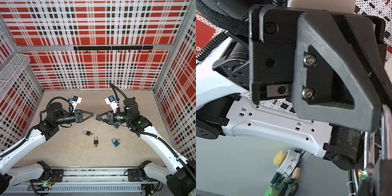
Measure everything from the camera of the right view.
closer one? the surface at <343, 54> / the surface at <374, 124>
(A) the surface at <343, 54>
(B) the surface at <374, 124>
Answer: (B) the surface at <374, 124>
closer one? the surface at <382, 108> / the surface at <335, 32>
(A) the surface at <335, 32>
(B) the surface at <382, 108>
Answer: (B) the surface at <382, 108>
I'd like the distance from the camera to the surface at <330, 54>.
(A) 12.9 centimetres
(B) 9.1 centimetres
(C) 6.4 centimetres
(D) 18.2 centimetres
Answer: (A) 12.9 centimetres
